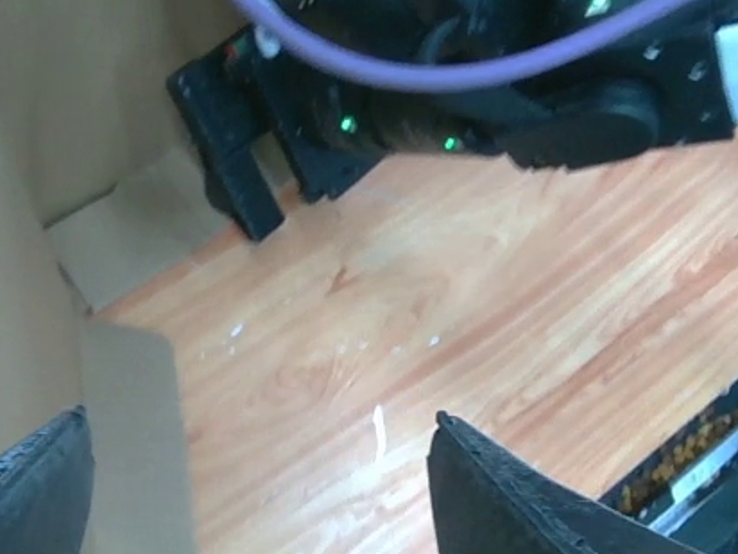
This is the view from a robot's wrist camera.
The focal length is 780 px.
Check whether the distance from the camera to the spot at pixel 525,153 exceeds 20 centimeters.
yes
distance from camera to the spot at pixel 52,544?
10.8 centimeters
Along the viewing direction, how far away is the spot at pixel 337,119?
37.0 centimeters
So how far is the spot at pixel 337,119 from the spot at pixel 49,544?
28.8 centimeters
